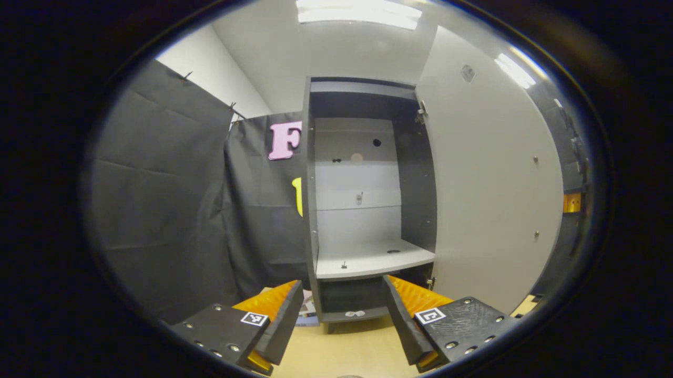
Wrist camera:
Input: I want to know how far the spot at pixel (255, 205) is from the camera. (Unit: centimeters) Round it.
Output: 96
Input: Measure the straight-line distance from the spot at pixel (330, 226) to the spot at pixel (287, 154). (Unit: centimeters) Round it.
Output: 69
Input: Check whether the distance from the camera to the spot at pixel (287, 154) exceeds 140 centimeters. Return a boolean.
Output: false
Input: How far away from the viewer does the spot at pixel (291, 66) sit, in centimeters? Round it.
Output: 166
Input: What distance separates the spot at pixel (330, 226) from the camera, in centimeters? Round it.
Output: 67
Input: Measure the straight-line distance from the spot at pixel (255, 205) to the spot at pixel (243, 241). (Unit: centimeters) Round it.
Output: 28
